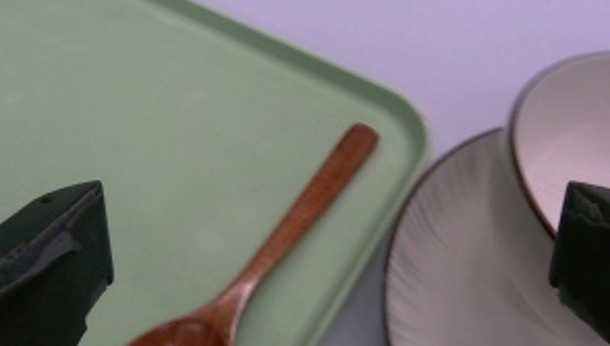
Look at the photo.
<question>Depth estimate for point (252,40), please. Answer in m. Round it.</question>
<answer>It's roughly 0.26 m from the lens.</answer>
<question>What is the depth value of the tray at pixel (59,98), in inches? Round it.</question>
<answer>9 in or so.</answer>
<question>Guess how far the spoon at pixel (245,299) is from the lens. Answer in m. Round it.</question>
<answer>Approximately 0.18 m.</answer>
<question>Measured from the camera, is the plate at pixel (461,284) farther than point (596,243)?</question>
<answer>yes</answer>
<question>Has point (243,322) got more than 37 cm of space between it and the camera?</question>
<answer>no</answer>
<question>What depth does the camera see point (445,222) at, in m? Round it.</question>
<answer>That's 0.18 m.</answer>
